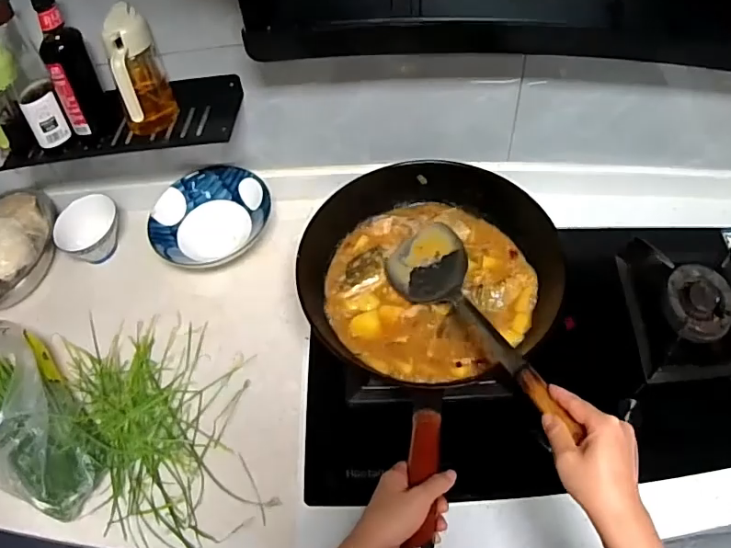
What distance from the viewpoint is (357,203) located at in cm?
76.7

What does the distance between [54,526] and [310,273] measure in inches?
20.60

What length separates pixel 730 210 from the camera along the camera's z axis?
911 mm

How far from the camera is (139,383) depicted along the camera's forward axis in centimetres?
77.3

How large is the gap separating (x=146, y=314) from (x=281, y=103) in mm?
395

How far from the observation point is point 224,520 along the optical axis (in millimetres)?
675

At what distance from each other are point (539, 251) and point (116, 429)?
63.3cm

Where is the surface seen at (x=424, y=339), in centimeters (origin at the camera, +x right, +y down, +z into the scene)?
(7.2, 8.0, 68.4)

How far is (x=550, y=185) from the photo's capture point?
904 mm

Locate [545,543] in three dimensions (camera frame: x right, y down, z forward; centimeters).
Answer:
(22.3, 33.9, 62.8)

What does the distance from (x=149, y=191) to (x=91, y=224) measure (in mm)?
115

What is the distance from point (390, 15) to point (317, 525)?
631 mm

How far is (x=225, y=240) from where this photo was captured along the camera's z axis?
914mm

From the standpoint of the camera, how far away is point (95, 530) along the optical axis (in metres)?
0.66

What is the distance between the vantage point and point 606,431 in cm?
41.4

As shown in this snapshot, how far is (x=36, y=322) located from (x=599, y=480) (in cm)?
88.3

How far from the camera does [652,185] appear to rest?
0.90 m

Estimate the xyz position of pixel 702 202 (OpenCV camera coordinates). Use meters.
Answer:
(0.625, -0.135, 0.913)
